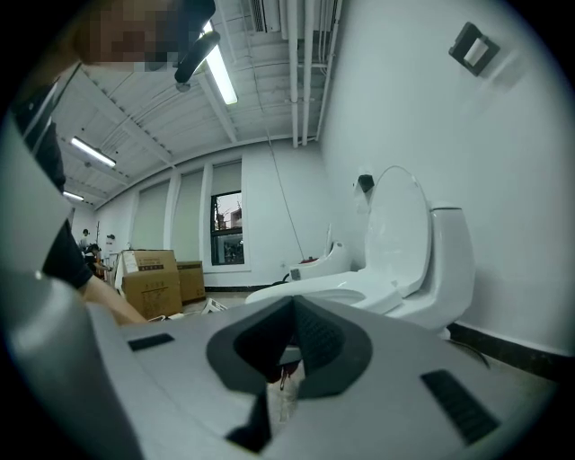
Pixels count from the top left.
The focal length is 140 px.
viewer distance to the toilet located at (405,252)	0.34 m
less depth (the spot at (228,162) vs the spot at (378,160))	The spot at (378,160)
the spot at (227,126) distance from viewpoint	1.85 m
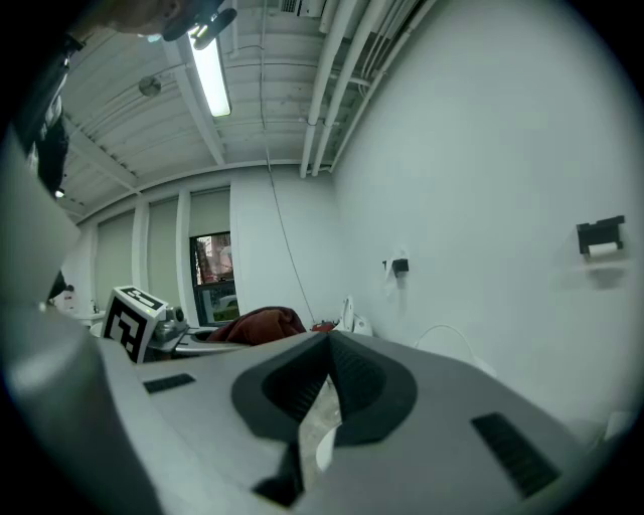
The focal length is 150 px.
viewer distance to the cloth located at (257,325)	0.17 m
less depth (the spot at (342,258) vs the spot at (422,176))	The spot at (422,176)
the spot at (404,247) distance from viewpoint	1.06 m
